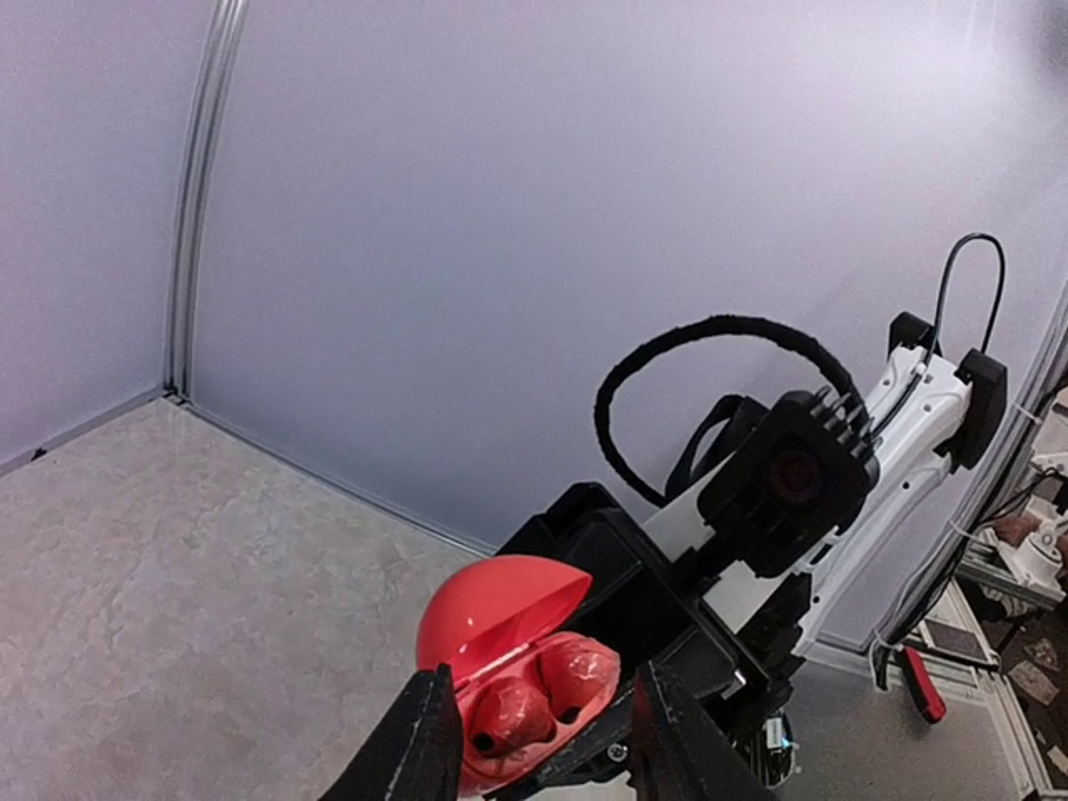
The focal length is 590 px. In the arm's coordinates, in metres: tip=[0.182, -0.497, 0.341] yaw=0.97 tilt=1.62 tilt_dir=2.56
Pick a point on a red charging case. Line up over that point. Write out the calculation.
Red charging case: at (491, 621)
Where the gripper would land: (532, 714)
Gap right in the picture: about -0.011 m
Gap up in the picture: about 0.012 m
Picture right, in the arm's axes = (cos(yaw), sin(yaw)) = (cos(0.97), sin(0.97)) = (0.565, 0.825)
Picture up, in the arm's axes = (-sin(yaw), cos(yaw)) = (-0.825, 0.565)
Move = gap right * picture right + gap up * picture up = -0.011 * (0.565, 0.825) + 0.012 * (-0.825, 0.565) = (-0.016, -0.002) m
Target = tip + move = (0.182, -0.497) + (-0.016, -0.002) = (0.166, -0.499) m
Length of the move = sqrt((-0.016)^2 + (-0.002)^2) = 0.016 m
Lined up to begin with (within 0.02 m)? 0.016 < 0.02, so yes
